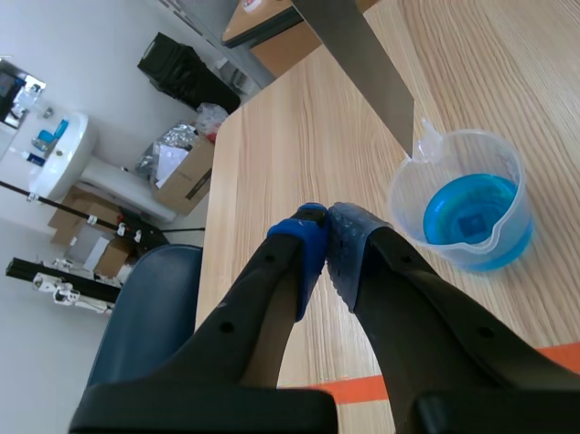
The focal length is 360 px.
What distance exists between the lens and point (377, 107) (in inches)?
6.85

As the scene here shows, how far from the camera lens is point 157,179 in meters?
2.09

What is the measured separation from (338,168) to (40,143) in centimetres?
214.7

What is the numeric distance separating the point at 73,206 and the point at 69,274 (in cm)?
60.1

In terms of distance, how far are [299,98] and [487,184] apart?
0.37 meters

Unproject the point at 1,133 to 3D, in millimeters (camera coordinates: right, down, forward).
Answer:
(-1521, -439, 1898)

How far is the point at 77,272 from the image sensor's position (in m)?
1.71

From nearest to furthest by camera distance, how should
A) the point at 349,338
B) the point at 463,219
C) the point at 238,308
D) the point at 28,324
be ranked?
the point at 238,308
the point at 463,219
the point at 349,338
the point at 28,324

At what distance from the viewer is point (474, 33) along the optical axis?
40.6 cm

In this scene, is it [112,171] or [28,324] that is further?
[112,171]

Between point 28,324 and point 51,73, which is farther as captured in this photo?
point 51,73

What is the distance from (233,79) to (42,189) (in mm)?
1267

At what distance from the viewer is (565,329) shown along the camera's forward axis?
243 mm

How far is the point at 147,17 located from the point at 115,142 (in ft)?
2.48

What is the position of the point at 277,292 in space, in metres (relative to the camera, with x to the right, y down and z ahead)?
(-0.003, 0.018, 0.083)

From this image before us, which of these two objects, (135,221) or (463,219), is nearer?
(463,219)

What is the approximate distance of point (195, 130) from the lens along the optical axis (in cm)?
206.8

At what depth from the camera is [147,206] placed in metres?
2.18

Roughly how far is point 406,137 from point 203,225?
74.37 inches

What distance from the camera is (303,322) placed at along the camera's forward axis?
1.290 ft

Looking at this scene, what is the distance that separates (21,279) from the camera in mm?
1468

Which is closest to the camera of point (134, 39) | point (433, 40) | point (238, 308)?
point (238, 308)

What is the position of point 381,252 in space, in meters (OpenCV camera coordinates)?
(0.024, 0.009, 0.093)
